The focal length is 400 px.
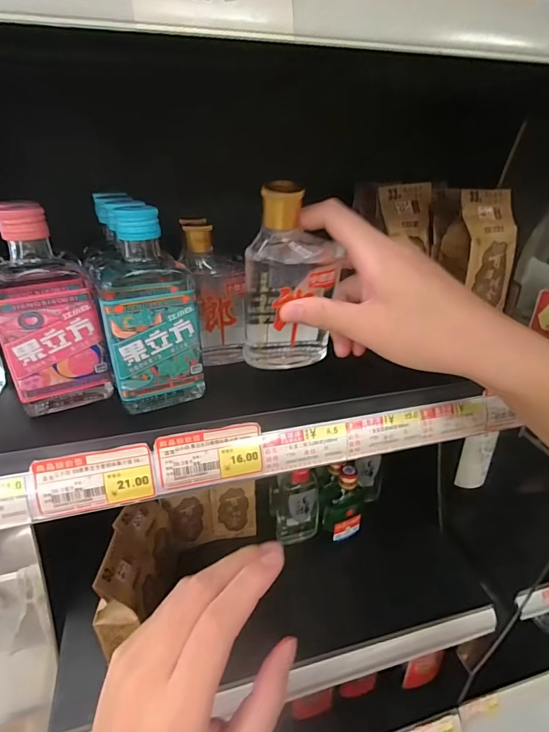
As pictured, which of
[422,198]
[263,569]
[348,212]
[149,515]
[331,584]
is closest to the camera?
[263,569]

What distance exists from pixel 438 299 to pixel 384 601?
2.419ft

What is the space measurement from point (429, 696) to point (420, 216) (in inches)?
30.68

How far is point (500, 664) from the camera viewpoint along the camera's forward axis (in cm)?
87.7

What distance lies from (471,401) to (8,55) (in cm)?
53.6

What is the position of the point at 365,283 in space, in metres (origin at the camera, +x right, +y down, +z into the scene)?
(0.056, -0.051, 0.249)

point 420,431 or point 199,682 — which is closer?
point 199,682

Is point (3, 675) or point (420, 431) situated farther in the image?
point (3, 675)

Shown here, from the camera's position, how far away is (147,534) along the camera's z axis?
1.660ft

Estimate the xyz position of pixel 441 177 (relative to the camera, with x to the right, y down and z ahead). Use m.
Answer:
(0.226, -0.255, 0.547)

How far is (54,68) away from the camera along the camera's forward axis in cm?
42.9

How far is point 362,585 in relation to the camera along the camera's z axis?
782 mm

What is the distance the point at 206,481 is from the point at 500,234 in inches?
15.88

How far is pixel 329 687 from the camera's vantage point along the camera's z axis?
663 mm

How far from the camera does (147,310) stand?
0.287 m

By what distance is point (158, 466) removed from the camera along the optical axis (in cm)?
26.5

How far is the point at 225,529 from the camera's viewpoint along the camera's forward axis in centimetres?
62.4

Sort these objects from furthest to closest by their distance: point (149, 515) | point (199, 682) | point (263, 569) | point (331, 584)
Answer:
point (331, 584) → point (149, 515) → point (263, 569) → point (199, 682)

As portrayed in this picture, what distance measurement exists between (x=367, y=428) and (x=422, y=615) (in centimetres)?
62.9

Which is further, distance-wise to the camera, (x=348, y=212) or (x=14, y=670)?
(x=14, y=670)

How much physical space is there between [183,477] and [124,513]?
0.273 metres

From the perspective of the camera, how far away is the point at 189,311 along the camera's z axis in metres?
0.302

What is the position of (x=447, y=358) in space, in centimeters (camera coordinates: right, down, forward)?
(10.0, -0.4, 23.4)
